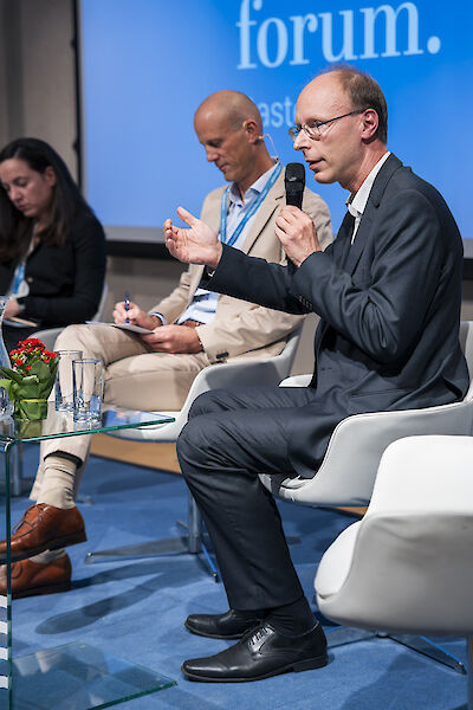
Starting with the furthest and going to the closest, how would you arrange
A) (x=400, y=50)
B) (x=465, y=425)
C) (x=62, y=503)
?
(x=400, y=50)
(x=62, y=503)
(x=465, y=425)

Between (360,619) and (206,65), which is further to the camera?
(206,65)

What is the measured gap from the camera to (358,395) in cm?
266

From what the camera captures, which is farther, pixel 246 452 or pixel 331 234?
pixel 331 234

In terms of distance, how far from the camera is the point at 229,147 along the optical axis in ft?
11.8

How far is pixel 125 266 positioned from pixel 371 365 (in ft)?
10.2

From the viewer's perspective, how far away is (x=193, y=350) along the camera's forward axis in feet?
11.6

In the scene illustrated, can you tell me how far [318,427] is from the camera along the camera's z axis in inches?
105

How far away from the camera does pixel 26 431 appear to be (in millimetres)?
2543

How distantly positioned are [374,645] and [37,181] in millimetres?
2364

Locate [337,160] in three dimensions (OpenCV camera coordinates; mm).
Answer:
(266, -512, 2742)

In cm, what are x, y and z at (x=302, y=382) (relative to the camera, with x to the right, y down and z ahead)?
(20, 8, 315)

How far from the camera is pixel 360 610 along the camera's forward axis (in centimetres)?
178

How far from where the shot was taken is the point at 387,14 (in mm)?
4117

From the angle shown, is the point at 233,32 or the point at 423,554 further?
the point at 233,32

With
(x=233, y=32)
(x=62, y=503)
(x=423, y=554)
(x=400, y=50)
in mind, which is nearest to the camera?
(x=423, y=554)

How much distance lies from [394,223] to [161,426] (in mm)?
1141

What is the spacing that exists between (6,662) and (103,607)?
746mm

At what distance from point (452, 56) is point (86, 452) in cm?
202

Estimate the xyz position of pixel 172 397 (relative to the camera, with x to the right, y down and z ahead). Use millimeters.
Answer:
(-214, 140, 3461)

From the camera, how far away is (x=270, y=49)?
4.65 meters

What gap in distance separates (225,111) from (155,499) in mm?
1738

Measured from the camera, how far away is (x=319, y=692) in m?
2.65
